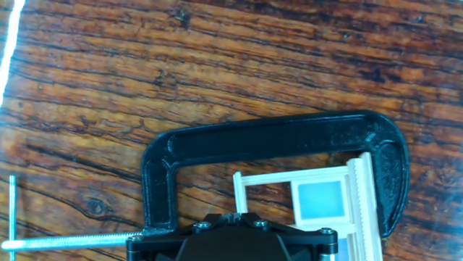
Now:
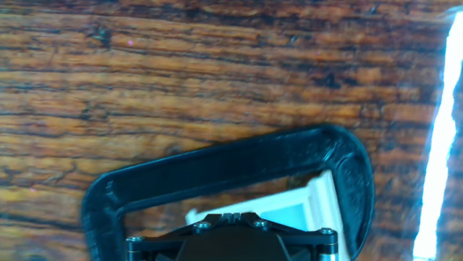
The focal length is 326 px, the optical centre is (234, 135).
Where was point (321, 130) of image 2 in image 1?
[364, 116]
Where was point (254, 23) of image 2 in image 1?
[312, 19]
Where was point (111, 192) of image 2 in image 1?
[170, 148]
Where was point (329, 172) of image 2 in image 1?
[368, 154]
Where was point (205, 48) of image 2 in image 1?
[267, 36]
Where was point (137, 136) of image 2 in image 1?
[198, 104]
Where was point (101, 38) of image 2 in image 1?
[181, 19]
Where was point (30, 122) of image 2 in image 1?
[111, 81]
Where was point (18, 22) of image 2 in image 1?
[116, 0]
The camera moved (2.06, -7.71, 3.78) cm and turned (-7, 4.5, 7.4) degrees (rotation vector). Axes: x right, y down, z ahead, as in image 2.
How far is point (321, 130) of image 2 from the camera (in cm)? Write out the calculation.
Match in image 1: (364, 116)
Lens distortion: small
Without the rotation = (364, 116) rotated by (7, -4.5, -7.4) degrees = (331, 62)
Shift in y = 62 - 130 = -68 px
Pixels from centre = 62 - 135 = -73 px
Depth = (focal length * move down - pixels from centre * move ahead) / shift = (326 * (-7.71) - (-73) * 3.78) / (-68) = (-2513.46 - (-275.94)) / (-68) = -2237.52 / (-68) = 32.9 cm
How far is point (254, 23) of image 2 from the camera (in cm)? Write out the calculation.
Match in image 1: (312, 19)
Lens distortion: small
Without the rotation = (312, 19) rotated by (7, -4.5, -7.4) degrees = (270, -34)
Shift in y = -34 - 23 = -57 px
Pixels from centre = -34 - 135 = -169 px
Depth = (focal length * move down - pixels from centre * move ahead) / shift = (326 * (-7.71) - (-169) * 3.78) / (-57) = (-2513.46 - (-638.82)) / (-57) = -1874.64 / (-57) = 32.9 cm
